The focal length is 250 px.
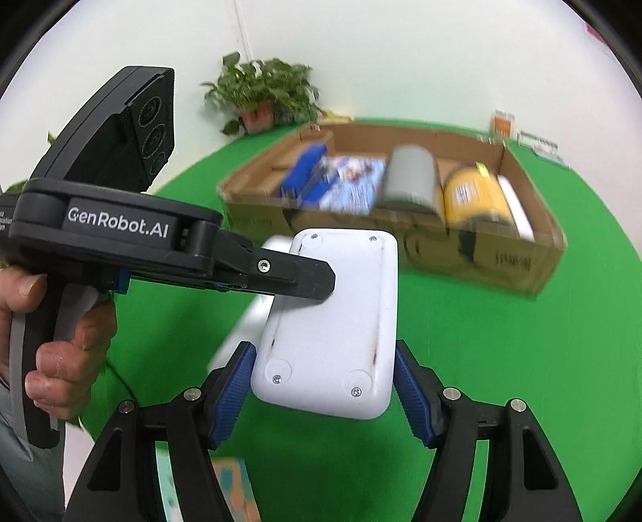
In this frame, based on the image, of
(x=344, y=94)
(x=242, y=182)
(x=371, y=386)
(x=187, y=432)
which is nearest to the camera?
(x=187, y=432)

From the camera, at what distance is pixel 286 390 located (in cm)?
10.2

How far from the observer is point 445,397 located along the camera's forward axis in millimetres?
72

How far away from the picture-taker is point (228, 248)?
0.247 feet

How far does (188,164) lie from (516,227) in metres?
1.063

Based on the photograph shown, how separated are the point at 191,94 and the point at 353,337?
1093mm

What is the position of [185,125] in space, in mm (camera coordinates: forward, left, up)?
(766, 517, 594)

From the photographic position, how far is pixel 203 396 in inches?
2.96

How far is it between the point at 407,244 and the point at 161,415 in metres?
0.259

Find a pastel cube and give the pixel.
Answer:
(232, 482)

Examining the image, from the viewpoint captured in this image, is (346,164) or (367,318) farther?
(346,164)

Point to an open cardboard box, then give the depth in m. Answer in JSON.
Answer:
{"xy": [501, 257], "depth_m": 0.212}

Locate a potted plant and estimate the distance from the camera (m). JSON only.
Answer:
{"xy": [261, 96], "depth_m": 0.846}

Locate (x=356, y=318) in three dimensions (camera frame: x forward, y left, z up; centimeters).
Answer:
(11.5, -1.9, -2.1)

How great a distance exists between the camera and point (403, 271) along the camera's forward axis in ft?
0.931

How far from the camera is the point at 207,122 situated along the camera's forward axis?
0.852m

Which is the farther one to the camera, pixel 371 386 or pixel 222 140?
pixel 222 140

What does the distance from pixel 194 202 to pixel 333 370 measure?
612mm

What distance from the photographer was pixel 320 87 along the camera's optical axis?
2.970 feet

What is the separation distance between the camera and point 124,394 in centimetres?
21.6
